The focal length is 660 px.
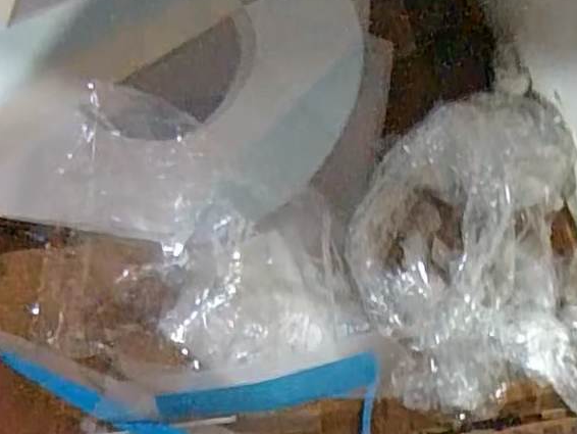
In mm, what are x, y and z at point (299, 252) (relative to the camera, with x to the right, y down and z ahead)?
(9, 31, 563)

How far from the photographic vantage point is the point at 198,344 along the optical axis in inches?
21.06

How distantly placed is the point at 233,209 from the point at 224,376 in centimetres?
14.3

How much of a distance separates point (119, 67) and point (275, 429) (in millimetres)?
339

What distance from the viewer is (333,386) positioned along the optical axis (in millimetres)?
521

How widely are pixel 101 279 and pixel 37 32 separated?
237 mm

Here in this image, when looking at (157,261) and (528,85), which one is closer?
(157,261)

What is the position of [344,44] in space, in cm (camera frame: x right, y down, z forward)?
(4.8, -14.9, 58.2)

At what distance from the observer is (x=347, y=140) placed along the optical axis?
1.853 ft

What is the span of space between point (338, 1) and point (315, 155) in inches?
5.93

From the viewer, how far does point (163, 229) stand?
57.2cm

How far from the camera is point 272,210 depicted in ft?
1.864

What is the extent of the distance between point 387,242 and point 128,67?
0.900 feet

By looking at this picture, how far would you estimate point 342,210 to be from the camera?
1.823 ft

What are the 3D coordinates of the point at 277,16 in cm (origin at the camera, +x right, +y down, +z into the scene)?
(-1.0, -18.1, 61.0)

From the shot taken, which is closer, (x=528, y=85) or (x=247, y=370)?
(x=247, y=370)

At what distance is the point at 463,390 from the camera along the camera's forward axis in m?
0.517

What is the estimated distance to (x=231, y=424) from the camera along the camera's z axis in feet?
1.682

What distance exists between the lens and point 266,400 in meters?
0.514

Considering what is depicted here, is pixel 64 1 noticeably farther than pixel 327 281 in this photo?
Yes

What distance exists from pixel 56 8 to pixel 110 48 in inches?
2.82
